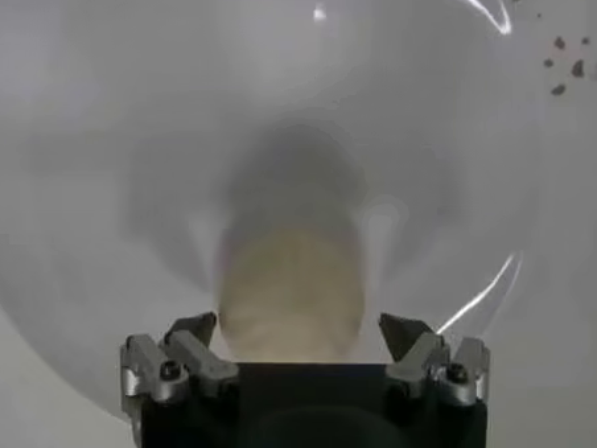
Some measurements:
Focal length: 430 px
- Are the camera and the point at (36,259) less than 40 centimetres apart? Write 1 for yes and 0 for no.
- 1
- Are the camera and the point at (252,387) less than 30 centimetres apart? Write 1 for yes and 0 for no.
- 1
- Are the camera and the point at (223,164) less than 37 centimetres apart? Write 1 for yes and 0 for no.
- 1
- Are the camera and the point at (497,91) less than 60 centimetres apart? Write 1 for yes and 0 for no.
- 1
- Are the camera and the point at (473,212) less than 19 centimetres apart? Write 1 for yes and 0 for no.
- 0
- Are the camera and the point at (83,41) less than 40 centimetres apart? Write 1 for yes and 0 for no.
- 1
